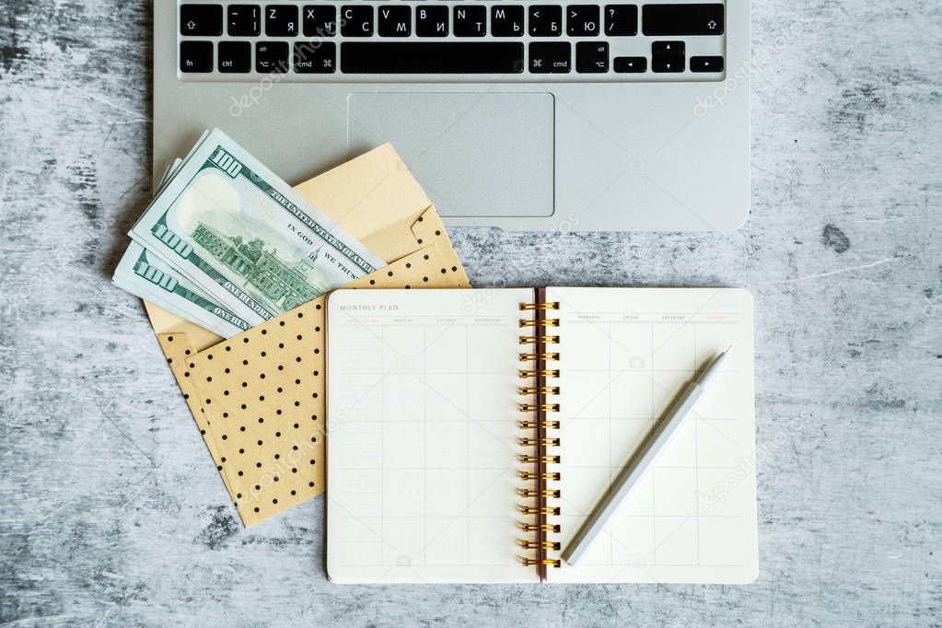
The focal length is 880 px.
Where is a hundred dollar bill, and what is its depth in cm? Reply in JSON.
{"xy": [247, 235], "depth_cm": 44.2}
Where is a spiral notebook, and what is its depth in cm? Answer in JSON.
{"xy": [534, 434], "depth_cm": 44.6}
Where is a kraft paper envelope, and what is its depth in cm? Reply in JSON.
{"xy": [289, 347], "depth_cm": 45.0}
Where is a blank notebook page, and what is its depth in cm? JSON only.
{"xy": [625, 410], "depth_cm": 44.4}
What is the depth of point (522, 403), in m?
0.445
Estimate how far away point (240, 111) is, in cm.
43.9
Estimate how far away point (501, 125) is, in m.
0.437
